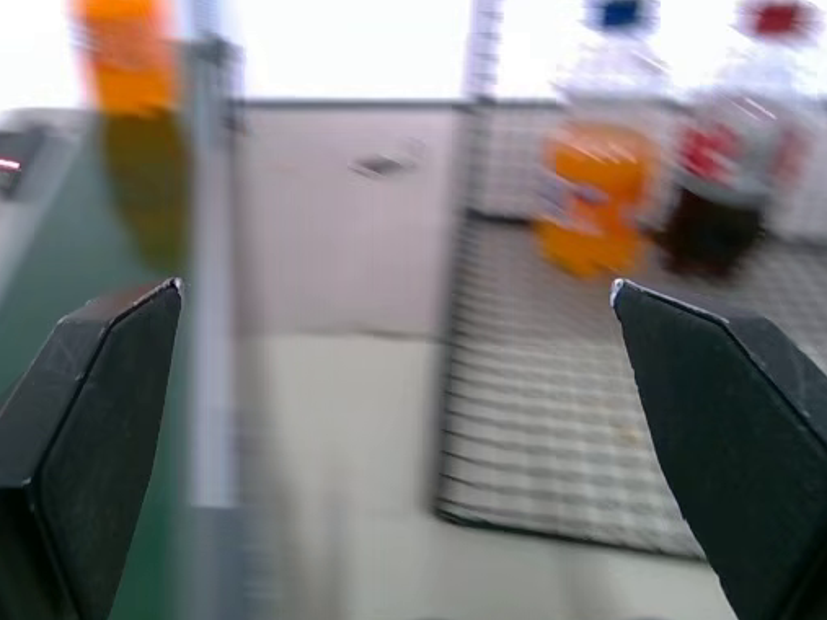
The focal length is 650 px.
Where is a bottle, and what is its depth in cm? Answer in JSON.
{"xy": [599, 157], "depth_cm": 34.8}
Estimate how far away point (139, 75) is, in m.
0.438
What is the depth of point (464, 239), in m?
0.436
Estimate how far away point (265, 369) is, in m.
0.327
